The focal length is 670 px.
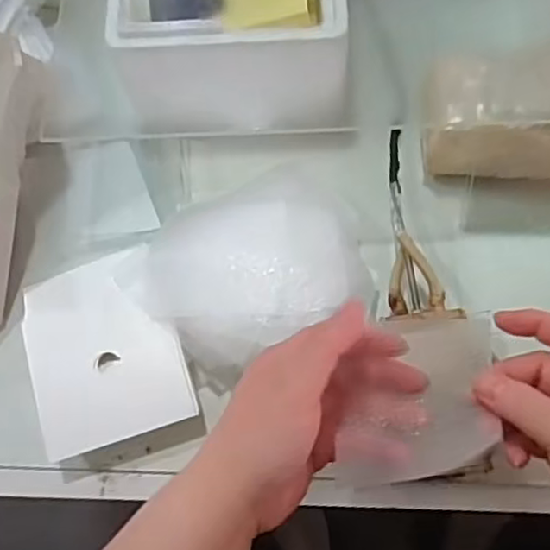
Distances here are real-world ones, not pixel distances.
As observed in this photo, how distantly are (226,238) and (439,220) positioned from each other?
166 mm

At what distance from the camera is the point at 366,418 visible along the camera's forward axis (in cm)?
37.5

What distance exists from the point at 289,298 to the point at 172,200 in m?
0.137

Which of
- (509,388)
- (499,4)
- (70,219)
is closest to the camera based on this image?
(509,388)

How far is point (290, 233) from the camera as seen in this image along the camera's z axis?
451 mm

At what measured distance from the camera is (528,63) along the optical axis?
1.487ft

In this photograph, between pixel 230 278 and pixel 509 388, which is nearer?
pixel 509 388

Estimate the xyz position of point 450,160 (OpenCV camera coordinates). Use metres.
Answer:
(0.124, -0.082, 0.468)

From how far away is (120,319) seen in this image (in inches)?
17.77

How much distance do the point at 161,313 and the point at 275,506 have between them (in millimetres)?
161

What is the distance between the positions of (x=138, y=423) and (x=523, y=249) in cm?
29.9

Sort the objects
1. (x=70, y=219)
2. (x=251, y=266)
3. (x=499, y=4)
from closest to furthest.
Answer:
(x=251, y=266) → (x=70, y=219) → (x=499, y=4)

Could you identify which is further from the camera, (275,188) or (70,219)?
(70,219)

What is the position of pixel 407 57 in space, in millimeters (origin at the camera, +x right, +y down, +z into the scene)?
(109, -180, 544)

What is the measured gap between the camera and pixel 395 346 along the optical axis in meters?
0.373

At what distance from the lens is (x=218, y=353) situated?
436 millimetres

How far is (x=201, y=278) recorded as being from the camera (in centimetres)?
44.9

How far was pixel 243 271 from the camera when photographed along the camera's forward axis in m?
0.445

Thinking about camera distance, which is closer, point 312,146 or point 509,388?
point 509,388

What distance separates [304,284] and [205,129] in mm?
164

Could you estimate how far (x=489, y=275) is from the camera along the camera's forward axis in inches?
19.03

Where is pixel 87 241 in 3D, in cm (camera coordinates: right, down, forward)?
(-14.3, -2.6, 51.1)

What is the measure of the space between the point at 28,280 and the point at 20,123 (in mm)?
123
